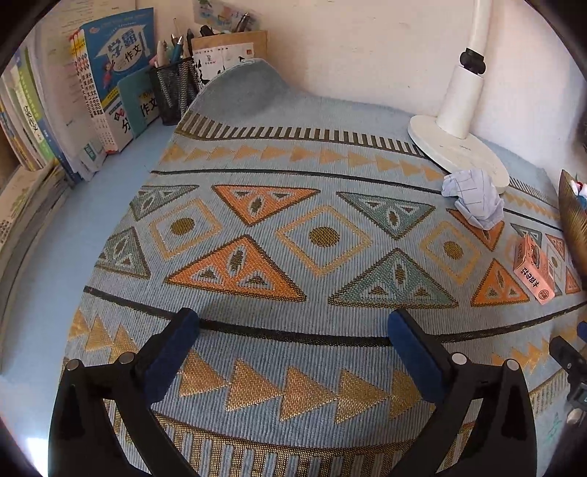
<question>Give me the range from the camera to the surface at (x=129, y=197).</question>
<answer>The depth at the surface at (x=129, y=197) is 6.8 inches.</answer>
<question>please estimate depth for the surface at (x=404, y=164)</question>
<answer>The z-distance from the camera to the surface at (x=404, y=164) is 7.7 inches.</answer>
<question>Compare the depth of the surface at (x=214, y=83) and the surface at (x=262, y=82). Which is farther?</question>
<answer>In terms of distance to the camera, between the surface at (x=214, y=83) and the surface at (x=262, y=82) the larger belongs to the surface at (x=262, y=82).</answer>
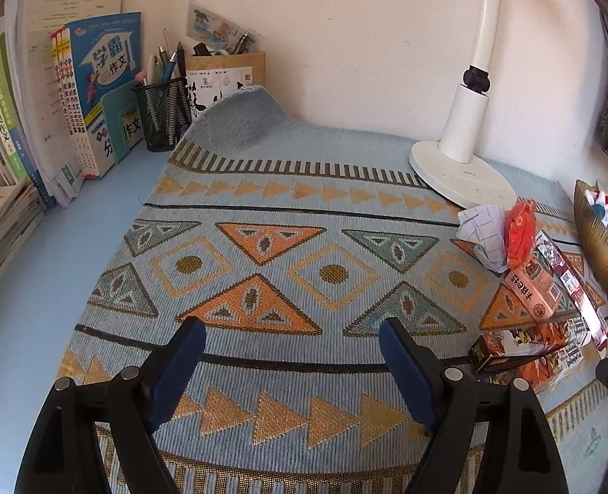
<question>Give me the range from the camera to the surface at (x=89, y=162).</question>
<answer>The depth at the surface at (x=89, y=162) is 9.0 inches.</answer>
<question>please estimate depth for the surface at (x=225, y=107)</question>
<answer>The z-distance from the camera to the surface at (x=225, y=107) is 9.4 inches.</answer>
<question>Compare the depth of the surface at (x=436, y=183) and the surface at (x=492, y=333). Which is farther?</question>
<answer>In terms of distance to the camera, between the surface at (x=436, y=183) and the surface at (x=492, y=333) the larger belongs to the surface at (x=436, y=183).</answer>
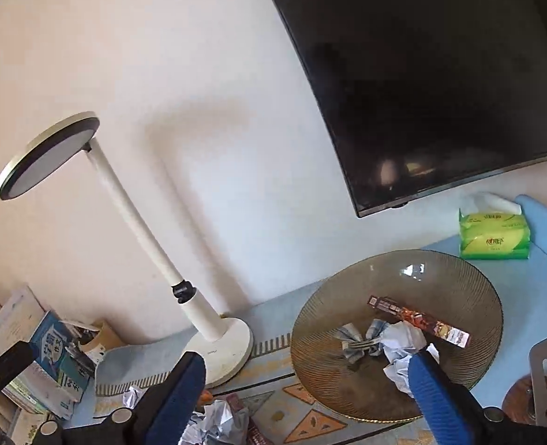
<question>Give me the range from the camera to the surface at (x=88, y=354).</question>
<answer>The depth at the surface at (x=88, y=354) is 20.1 inches.</answer>
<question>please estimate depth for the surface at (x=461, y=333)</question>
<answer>The z-distance from the camera to the surface at (x=461, y=333) is 10.7 inches.</answer>
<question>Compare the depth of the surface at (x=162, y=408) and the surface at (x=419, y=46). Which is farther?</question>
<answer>In terms of distance to the camera, between the surface at (x=162, y=408) and the surface at (x=419, y=46) the larger belongs to the surface at (x=419, y=46).</answer>
